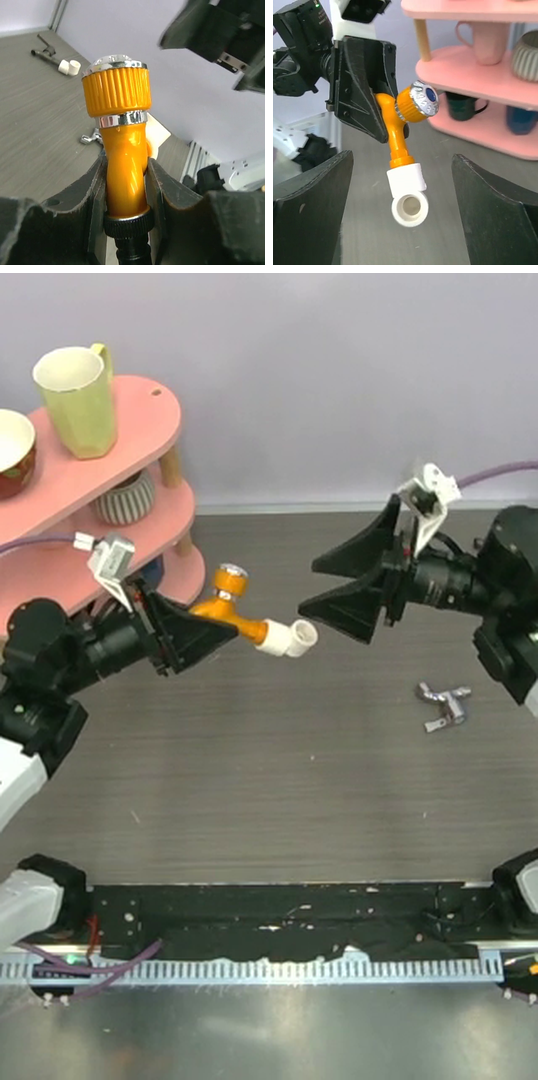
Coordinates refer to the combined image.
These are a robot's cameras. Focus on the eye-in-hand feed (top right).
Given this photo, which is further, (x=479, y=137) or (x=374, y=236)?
(x=479, y=137)

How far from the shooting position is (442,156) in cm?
60.5

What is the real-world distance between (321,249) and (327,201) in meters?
0.022

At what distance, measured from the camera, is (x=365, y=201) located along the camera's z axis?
0.566 m

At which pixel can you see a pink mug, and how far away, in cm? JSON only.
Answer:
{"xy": [487, 39], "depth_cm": 46.3}

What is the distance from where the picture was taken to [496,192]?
0.080 m

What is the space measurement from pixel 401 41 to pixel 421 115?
1.958ft

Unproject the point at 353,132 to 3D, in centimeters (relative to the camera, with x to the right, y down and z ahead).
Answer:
(-18.0, 0.1, 75.5)

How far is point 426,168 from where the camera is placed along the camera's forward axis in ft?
1.938

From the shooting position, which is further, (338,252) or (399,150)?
(338,252)

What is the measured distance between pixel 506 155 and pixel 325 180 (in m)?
0.549

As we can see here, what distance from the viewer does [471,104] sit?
1.945 feet

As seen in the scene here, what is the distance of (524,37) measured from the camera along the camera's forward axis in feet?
1.434

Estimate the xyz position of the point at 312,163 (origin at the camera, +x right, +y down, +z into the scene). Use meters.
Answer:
(-0.237, 0.077, 0.544)

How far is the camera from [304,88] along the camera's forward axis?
352 mm

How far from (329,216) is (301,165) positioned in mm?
496

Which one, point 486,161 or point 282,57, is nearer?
point 282,57

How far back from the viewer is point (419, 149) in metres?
0.639
